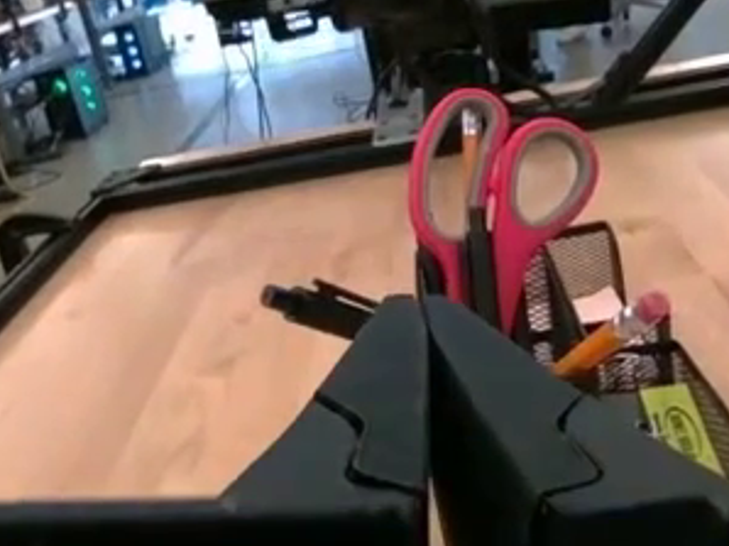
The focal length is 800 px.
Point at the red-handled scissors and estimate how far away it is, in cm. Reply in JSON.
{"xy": [517, 236], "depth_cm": 29.8}
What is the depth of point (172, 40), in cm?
520.7
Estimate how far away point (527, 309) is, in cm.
29.5
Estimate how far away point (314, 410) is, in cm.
7.3
